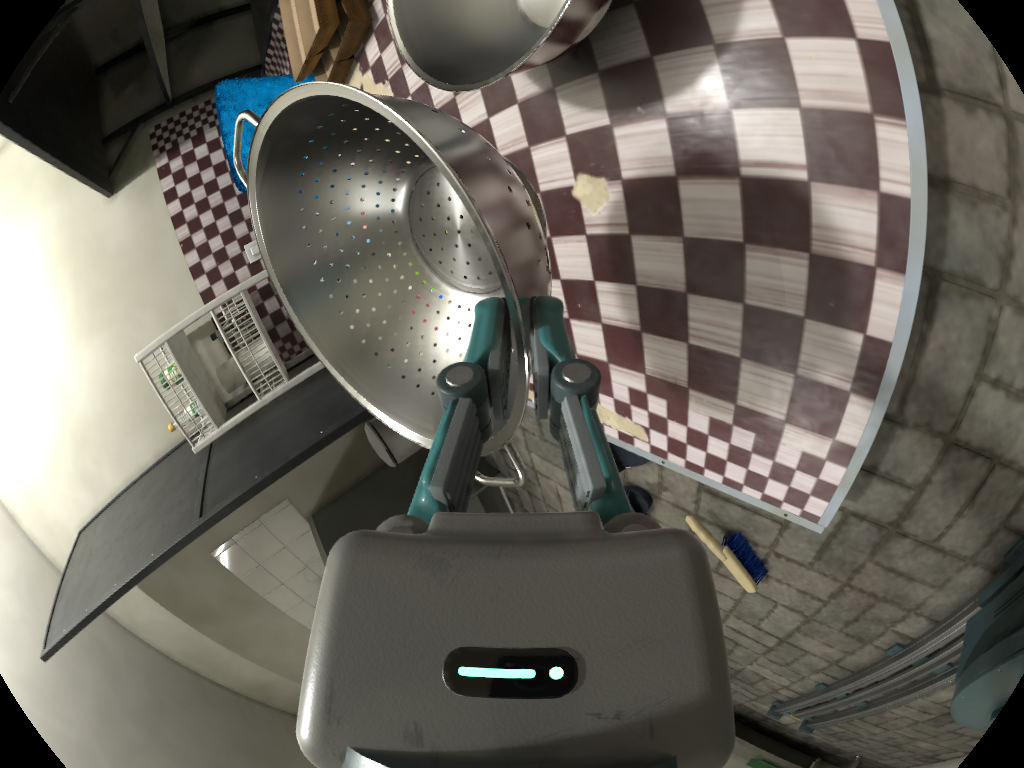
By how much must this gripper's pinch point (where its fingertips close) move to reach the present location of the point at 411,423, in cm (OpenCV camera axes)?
(-8.0, 4.6, 12.6)

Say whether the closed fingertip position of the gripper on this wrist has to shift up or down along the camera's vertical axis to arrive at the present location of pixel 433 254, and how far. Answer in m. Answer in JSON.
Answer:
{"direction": "up", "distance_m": 0.089}

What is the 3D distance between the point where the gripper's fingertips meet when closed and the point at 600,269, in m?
0.302

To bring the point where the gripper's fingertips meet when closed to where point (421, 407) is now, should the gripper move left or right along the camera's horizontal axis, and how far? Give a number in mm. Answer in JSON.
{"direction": "left", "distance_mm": 73}

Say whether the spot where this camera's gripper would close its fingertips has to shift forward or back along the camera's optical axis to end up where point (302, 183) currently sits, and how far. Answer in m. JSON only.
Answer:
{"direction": "forward", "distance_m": 0.059}

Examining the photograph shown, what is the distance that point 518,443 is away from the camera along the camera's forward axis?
1239 mm

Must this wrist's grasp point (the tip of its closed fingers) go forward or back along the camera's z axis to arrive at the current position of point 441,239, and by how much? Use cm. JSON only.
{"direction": "forward", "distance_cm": 12.0}

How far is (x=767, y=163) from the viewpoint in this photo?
191mm

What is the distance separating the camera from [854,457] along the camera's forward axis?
23.6 centimetres

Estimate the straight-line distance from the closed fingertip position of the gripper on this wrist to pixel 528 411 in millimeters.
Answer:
925

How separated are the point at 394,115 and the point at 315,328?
8.86 inches

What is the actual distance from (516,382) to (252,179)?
0.223 m

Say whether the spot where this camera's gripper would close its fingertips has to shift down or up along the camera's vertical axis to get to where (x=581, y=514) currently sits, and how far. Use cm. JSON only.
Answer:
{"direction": "down", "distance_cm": 4.0}

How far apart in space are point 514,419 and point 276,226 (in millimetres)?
227

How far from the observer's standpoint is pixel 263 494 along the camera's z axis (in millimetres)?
1383

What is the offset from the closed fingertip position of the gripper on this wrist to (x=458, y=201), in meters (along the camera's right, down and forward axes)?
(-0.040, -0.111, 0.087)

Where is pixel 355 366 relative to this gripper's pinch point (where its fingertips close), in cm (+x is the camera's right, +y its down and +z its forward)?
(-13.6, 0.1, 14.6)

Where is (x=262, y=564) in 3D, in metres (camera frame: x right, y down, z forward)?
(-1.353, 0.979, 1.413)

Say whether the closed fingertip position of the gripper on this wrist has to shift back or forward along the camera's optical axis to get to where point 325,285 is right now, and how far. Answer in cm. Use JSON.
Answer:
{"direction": "forward", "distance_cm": 13.0}

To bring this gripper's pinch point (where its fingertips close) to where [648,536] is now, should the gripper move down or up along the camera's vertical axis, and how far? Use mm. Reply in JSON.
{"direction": "down", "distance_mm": 42}
